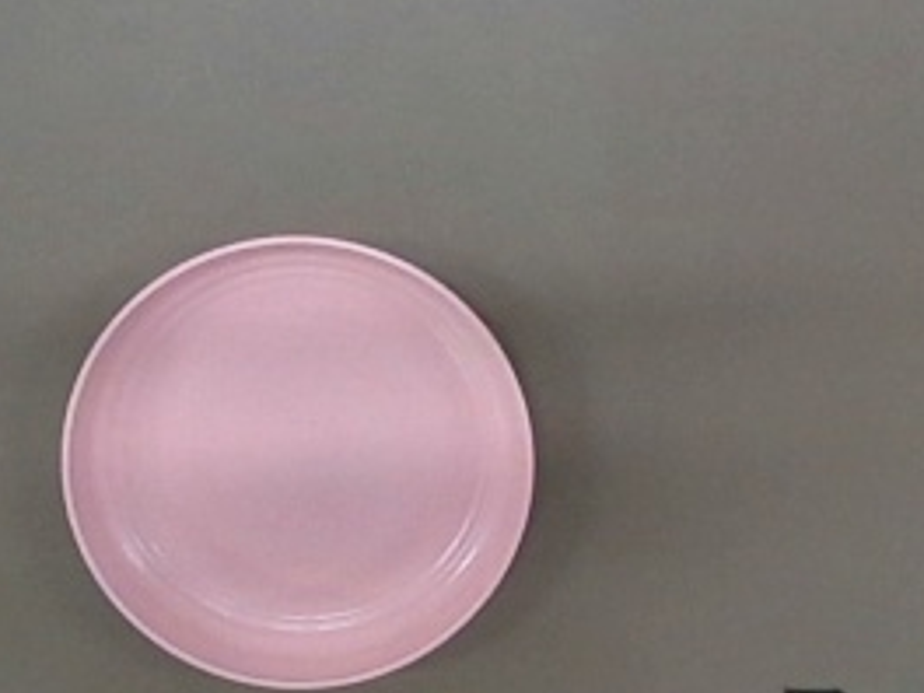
Give me the width of the pink plate at pixel 299,456, please. Use cm. Tell me briefly.
19.6 centimetres
How far does the camera sit from the pink plate at pixel 299,456 in cm? Tell me briefly.
59.3 centimetres from the camera.
